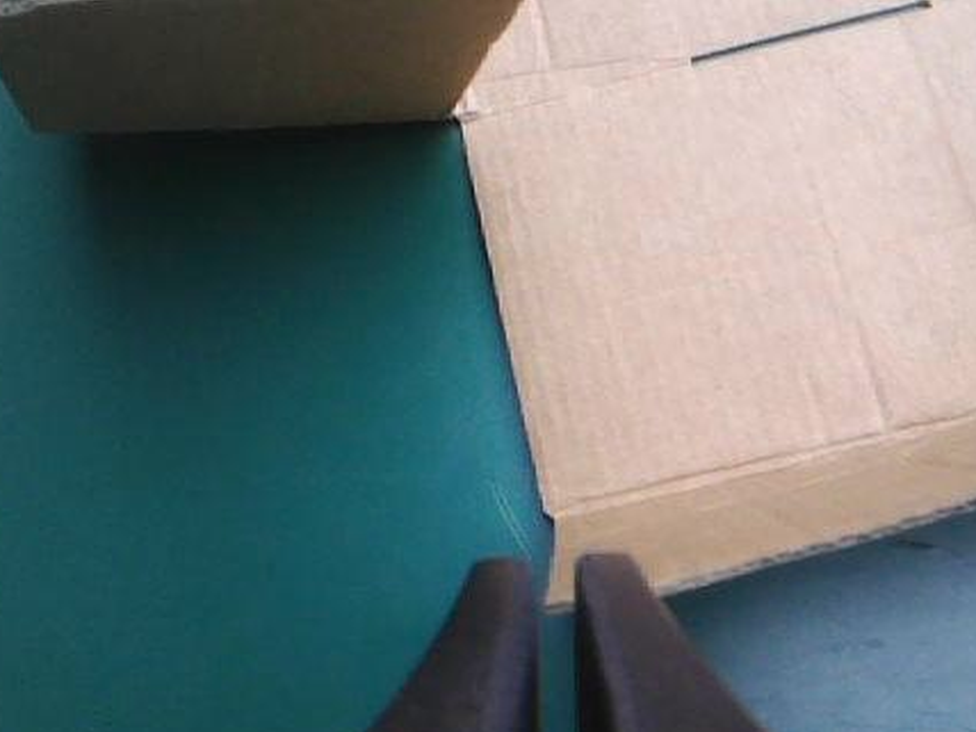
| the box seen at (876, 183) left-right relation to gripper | right |
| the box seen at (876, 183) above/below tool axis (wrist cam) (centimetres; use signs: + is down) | -1 |
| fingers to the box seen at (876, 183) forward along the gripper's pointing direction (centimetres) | 17 |
